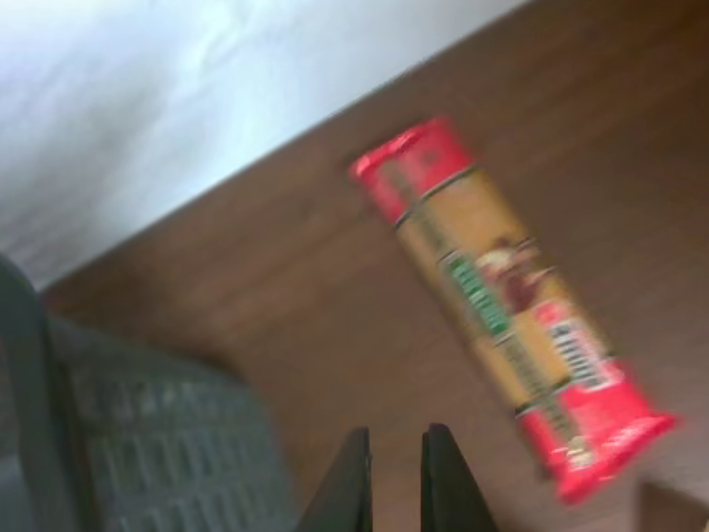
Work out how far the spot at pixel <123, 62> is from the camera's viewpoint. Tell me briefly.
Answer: The spot at pixel <123, 62> has a depth from the camera of 36.5cm.
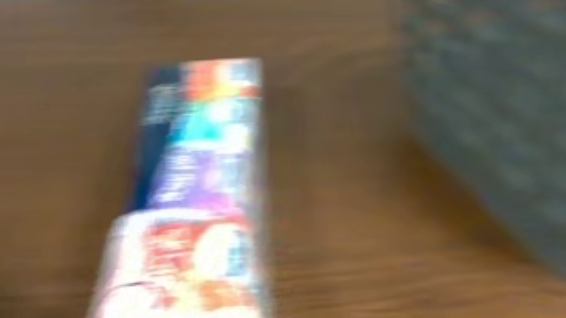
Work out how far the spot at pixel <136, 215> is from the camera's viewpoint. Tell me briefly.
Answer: The spot at pixel <136, 215> has a depth from the camera of 25.8cm.
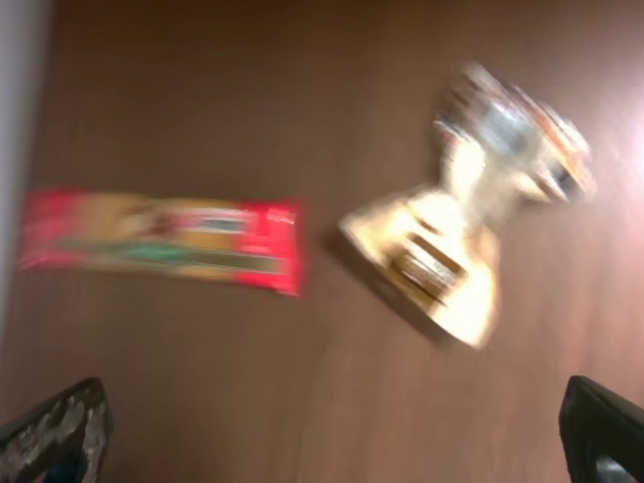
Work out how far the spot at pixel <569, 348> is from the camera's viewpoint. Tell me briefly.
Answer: The spot at pixel <569, 348> has a depth from the camera of 39.2cm.
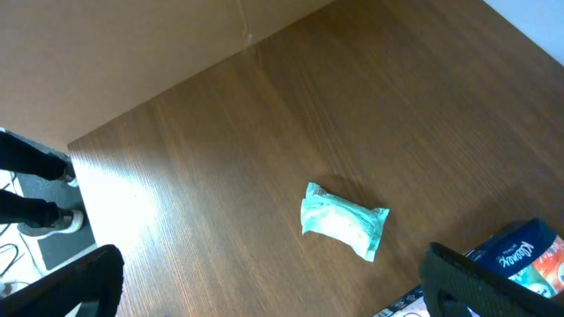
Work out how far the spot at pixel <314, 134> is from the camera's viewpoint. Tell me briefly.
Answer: The spot at pixel <314, 134> has a depth from the camera of 47.7cm.
